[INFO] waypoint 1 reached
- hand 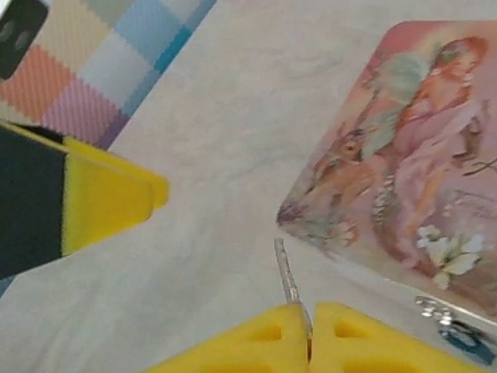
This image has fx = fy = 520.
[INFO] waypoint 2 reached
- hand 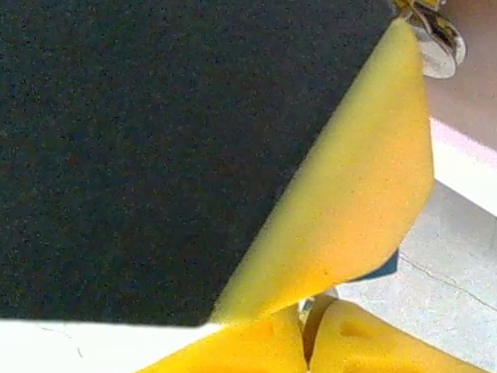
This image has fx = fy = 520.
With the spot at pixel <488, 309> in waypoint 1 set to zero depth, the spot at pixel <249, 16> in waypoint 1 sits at 469mm.
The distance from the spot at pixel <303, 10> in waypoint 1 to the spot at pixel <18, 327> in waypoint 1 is 501mm.
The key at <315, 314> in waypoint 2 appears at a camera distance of 87mm.
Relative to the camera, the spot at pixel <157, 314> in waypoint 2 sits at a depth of 50mm.
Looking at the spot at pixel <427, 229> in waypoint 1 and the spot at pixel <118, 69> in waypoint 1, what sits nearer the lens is the spot at pixel <427, 229> in waypoint 1.
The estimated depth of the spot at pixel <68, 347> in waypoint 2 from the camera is 201mm.
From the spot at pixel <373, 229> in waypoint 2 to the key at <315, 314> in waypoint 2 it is 27mm.
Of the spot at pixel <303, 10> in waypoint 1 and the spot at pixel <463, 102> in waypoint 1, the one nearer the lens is the spot at pixel <463, 102> in waypoint 1.
